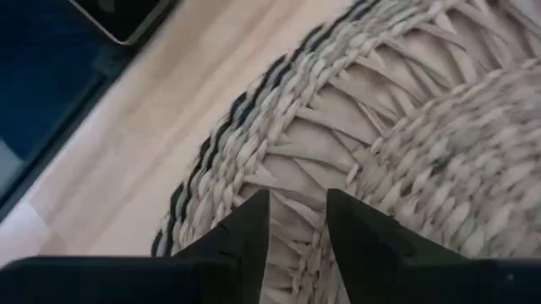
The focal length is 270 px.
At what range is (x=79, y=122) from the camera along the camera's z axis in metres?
0.154

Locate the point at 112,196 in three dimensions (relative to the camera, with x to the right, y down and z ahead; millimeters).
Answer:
(-73, 20, 124)

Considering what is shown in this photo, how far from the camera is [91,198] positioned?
126mm

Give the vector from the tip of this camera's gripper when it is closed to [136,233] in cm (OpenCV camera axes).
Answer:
(-6.8, 1.5, 0.6)

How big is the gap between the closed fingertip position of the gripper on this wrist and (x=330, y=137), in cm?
2.8

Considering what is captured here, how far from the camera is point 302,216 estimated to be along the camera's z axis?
10.4 cm

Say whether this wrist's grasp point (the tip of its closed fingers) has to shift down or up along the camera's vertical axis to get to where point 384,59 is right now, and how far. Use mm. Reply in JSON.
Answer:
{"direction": "up", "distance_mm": 57}

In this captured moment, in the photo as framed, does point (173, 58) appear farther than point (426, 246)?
Yes

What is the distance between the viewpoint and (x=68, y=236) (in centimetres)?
12.3

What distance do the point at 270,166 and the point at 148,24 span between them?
0.369ft

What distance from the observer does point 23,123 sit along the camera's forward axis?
0.522 feet

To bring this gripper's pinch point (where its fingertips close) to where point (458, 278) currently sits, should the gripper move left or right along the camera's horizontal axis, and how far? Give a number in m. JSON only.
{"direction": "right", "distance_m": 0.018}

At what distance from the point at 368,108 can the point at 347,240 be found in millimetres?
54

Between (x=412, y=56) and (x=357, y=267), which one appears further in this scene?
(x=412, y=56)

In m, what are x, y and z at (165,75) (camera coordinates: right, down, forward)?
(-0.054, -0.039, 0.138)

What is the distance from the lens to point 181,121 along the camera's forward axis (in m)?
0.127

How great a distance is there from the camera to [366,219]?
77mm

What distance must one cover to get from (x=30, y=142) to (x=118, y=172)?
73 mm

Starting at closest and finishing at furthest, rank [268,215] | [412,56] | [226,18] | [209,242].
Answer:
[209,242] < [268,215] < [412,56] < [226,18]

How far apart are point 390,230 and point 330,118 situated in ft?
0.173

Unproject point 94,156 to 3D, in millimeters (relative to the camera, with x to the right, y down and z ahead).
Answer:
(-88, 2, 134)

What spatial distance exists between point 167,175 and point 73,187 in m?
0.052

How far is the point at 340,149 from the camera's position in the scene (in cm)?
10.9

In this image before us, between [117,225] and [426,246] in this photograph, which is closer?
[426,246]

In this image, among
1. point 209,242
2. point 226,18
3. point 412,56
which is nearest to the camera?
point 209,242

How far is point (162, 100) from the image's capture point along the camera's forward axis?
0.134 metres

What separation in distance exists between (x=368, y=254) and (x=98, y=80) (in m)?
0.165
